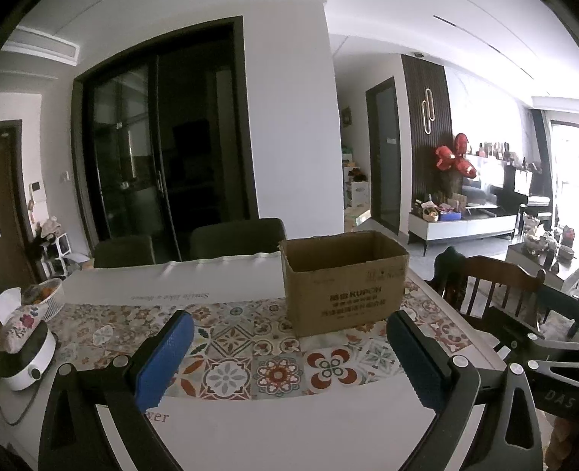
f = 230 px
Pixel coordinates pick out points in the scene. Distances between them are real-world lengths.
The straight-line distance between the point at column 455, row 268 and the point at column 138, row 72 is 2267 millimeters.
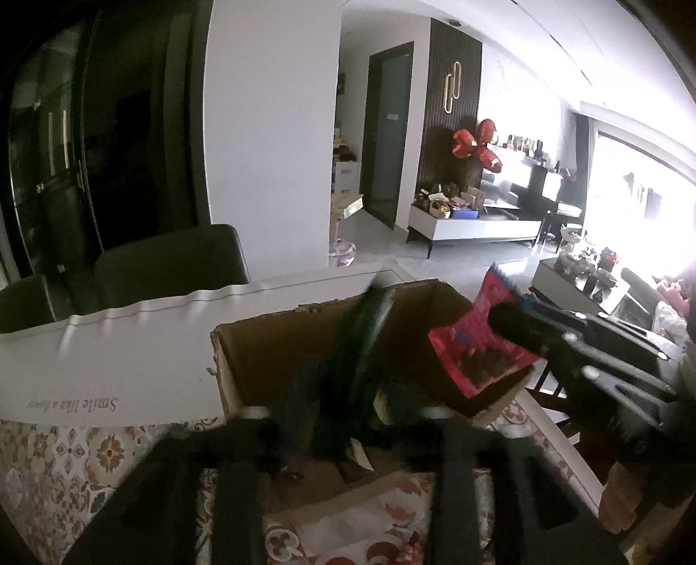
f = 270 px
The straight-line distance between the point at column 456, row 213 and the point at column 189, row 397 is 2319 millimeters.
